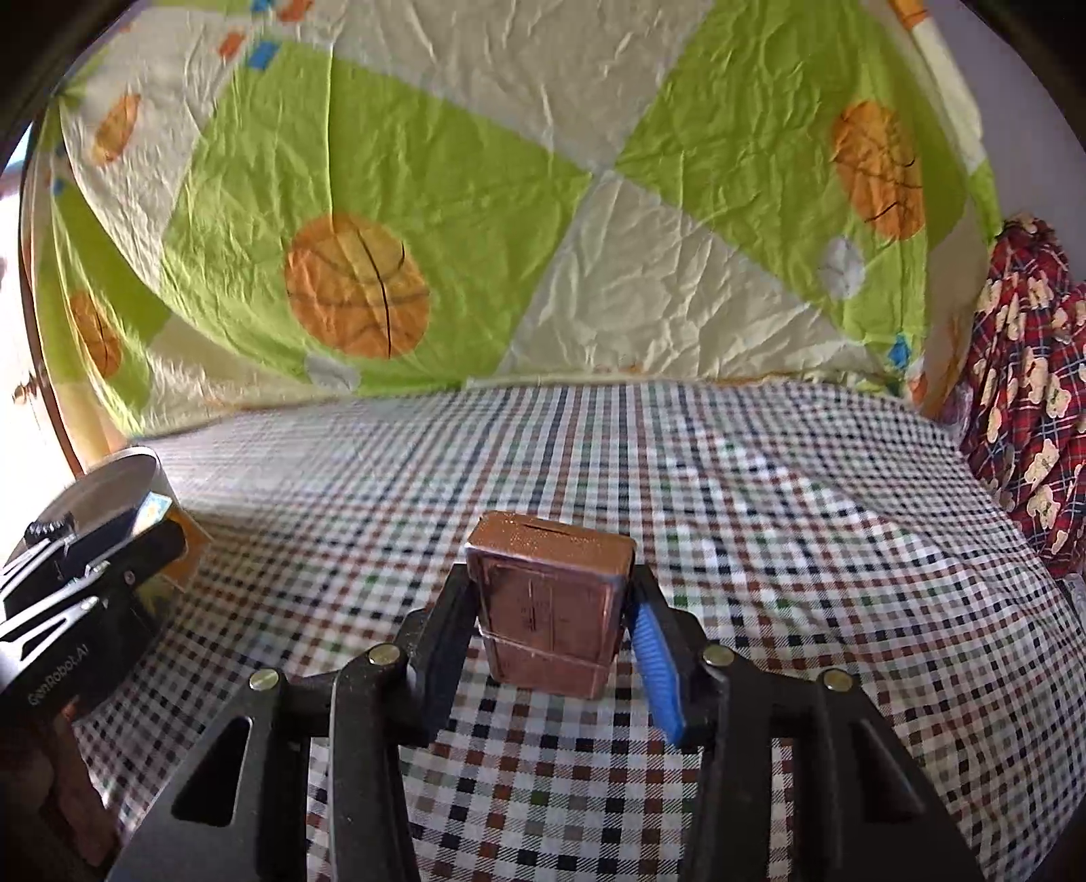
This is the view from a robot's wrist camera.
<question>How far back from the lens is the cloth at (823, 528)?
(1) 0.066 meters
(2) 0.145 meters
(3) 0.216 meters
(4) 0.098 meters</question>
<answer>(3)</answer>
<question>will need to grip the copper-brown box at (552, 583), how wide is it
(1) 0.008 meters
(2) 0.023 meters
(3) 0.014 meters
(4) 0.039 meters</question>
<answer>(4)</answer>
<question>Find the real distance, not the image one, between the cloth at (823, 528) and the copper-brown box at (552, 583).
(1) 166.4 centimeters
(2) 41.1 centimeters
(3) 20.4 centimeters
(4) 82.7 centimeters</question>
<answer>(3)</answer>
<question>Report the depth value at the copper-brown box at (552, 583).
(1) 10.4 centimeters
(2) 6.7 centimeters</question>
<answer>(1)</answer>
